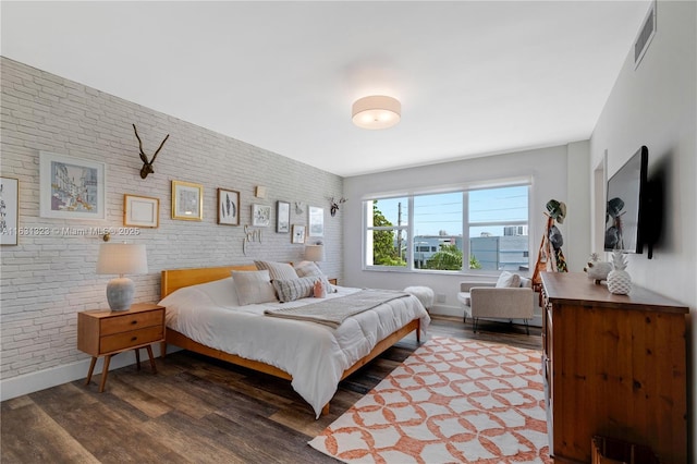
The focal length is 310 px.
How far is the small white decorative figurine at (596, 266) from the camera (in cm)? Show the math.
Edges: (607, 261), (595, 283)
True size ≈ 15.9 cm
Size in pixels = sqrt((607 - 595)^2 + (283 - 261)^2) = 25 px
Distance = focal length * true size / size in pixels = 310 * 15.9 / 25 = 197.2 cm
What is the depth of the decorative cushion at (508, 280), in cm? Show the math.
Edges: (495, 283), (521, 283)
True size ≈ 36.3 cm
Size in pixels = 521 - 495 = 26 px
Distance = focal length * true size / size in pixels = 310 * 36.3 / 26 = 432.8 cm
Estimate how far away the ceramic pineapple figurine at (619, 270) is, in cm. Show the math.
Edges: (621, 250), (618, 295)
True size ≈ 21.7 cm
Size in pixels = sqrt((621 - 618)^2 + (295 - 250)^2) = 45 px
Distance = focal length * true size / size in pixels = 310 * 21.7 / 45 = 149.5 cm
